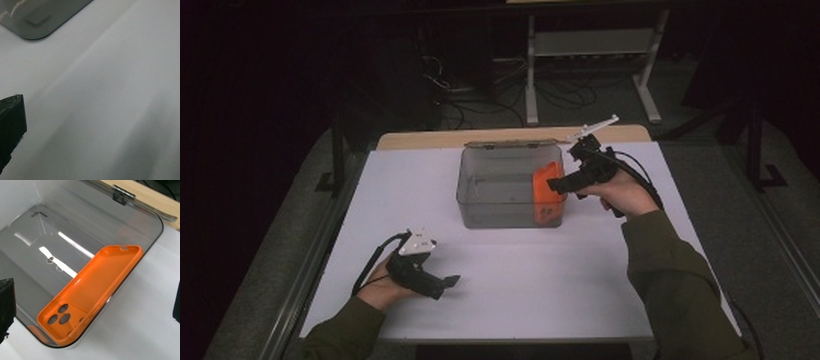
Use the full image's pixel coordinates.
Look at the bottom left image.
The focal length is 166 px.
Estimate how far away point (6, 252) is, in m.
0.27
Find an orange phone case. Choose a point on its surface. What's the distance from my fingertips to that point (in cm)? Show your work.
Where the fingertips would meet: pixel (90, 281), depth: about 11.2 cm
Orange phone case: pixel (95, 286), depth: about 22.8 cm
Forward = object depth - fingertip depth = 22.8 - 11.2 = 11.6 cm
Right of the fingertips: about 1.6 cm
Down from the fingertips: about 1.4 cm
Total distance = sqrt(forward^2 + right^2 + down^2) = sqrt(11.6^2 + 1.6^2 + 1.4^2) = 11.8 cm
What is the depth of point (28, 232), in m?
0.29
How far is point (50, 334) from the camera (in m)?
0.19
